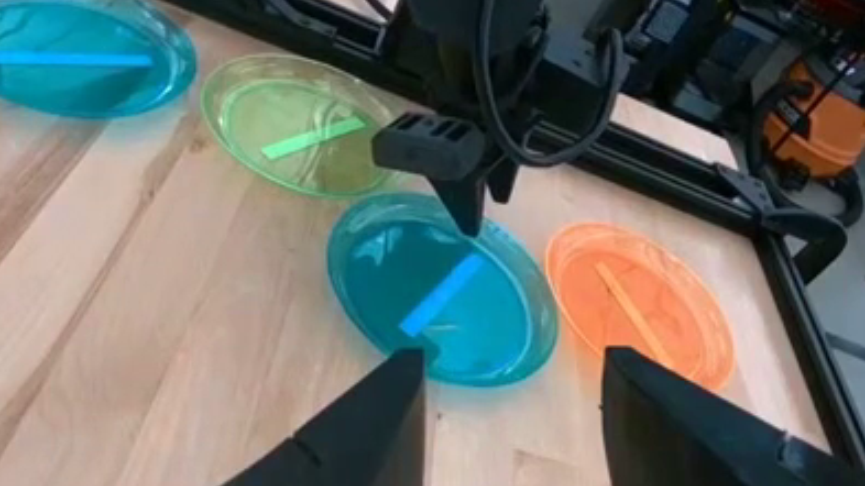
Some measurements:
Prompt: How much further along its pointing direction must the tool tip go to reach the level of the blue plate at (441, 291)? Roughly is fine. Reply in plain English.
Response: Measured along the approach axis, the fingertips are short of the blue plate at (441, 291) by 321 mm.

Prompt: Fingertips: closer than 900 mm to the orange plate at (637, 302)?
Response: Yes.

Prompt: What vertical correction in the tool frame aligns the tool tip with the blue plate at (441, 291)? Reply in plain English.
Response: For the arm to point straight at the blue plate at (441, 291), its up/down shift in the gripper frame is 127 mm down.

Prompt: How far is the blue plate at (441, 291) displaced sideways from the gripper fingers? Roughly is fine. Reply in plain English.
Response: The side-to-side move that centers the gripper on the blue plate at (441, 291) is 11 mm left.

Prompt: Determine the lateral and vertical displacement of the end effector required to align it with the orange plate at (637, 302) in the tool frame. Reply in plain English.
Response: To center the orange plate at (637, 302) on the tool axis, the gripper moves 134 mm right and 165 mm down.

